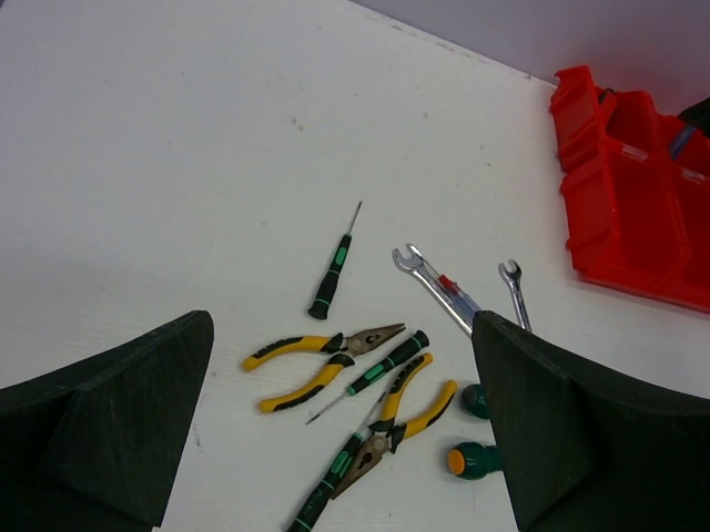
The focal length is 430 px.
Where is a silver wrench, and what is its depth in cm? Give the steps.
Pixel: (511, 276)
Endpoints: (509, 270), (531, 326)
Apparent size = sqrt((531 - 509)^2 + (326 - 270)^2) = 60 px
Real size ≈ 7.1 cm
Depth = focal length * real size / apparent size = 430 * 7.1 / 60 = 50.9 cm
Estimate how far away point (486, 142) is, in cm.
59.3
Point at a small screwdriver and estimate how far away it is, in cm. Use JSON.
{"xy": [318, 309], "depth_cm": 41.2}
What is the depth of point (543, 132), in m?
0.645
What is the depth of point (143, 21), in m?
0.465
